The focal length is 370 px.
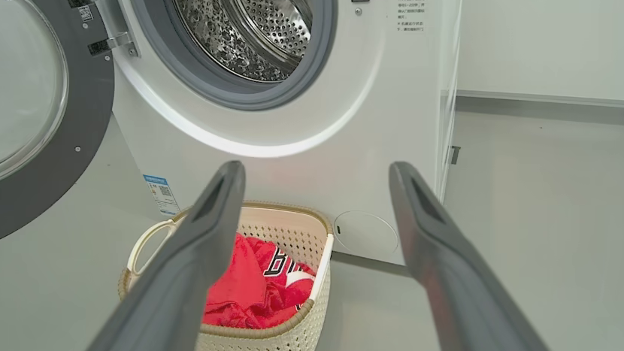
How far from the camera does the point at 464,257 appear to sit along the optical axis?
81 millimetres

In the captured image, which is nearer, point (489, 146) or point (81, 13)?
point (81, 13)

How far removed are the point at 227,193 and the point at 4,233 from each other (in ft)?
1.732

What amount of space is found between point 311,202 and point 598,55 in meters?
0.734

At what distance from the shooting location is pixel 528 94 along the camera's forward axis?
2.994ft

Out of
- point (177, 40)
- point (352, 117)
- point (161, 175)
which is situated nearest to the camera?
point (352, 117)

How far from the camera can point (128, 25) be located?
53.8 centimetres

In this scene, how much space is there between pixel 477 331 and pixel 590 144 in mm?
991

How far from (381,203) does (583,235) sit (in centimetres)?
38.8

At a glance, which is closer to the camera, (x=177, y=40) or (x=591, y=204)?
(x=177, y=40)

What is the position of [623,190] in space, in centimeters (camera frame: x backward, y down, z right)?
(-71.6, 2.9, 59.3)

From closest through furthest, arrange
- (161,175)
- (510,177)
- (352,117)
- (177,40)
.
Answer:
(352,117) < (177,40) < (161,175) < (510,177)

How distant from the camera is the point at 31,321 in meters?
0.619

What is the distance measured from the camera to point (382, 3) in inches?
15.42

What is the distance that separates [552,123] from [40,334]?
117.9cm

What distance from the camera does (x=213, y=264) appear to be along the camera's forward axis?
8.4cm

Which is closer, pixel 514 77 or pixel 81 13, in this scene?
pixel 81 13

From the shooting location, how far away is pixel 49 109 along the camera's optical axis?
464 mm

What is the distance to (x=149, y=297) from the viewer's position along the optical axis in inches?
2.53

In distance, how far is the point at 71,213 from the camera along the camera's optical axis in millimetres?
863

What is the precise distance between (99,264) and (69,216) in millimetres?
221

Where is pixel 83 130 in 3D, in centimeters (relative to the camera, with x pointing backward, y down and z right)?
(-51.0, -6.5, -33.0)

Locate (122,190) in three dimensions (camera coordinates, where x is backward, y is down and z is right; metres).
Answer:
(-0.908, 0.037, -0.484)
